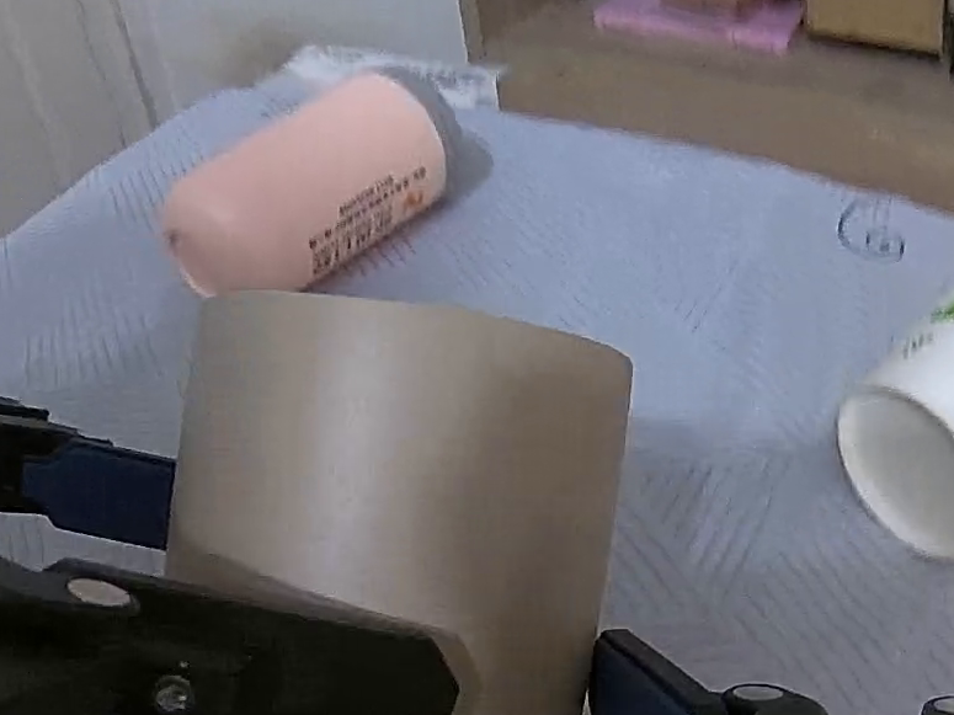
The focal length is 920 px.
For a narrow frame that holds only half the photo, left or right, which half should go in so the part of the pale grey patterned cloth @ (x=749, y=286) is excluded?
left

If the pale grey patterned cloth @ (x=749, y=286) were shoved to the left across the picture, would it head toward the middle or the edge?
the middle

